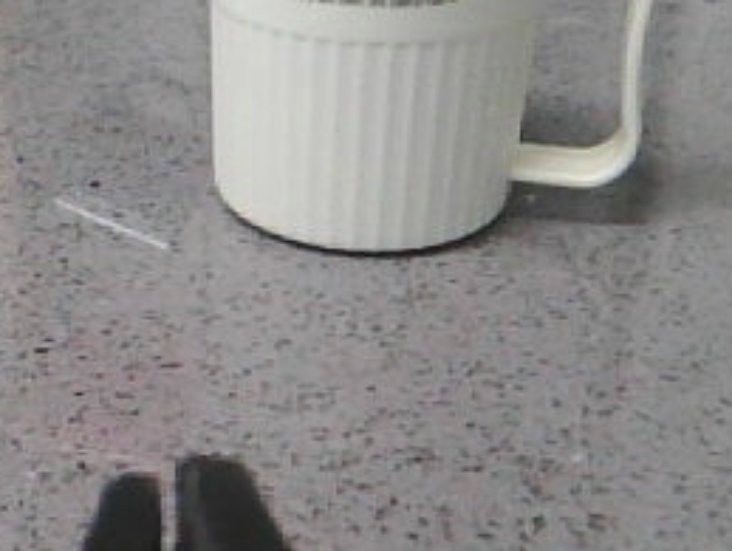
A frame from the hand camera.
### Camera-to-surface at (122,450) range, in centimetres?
26.2 cm

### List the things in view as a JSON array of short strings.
["cup with a handle", "speckled surface", "thin pale strip", "gripper fingers"]

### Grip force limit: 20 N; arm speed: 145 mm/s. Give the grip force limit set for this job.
20 N

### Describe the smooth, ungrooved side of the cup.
The cup's side is ribbed, not smooth.

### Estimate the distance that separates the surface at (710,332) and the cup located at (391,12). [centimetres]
9.7 cm

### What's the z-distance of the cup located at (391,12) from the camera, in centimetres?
30.5 cm

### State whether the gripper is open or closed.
The gripper looks almost closed, with only a narrow gap between its fingers.

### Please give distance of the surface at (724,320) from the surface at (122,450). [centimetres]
13.9 cm

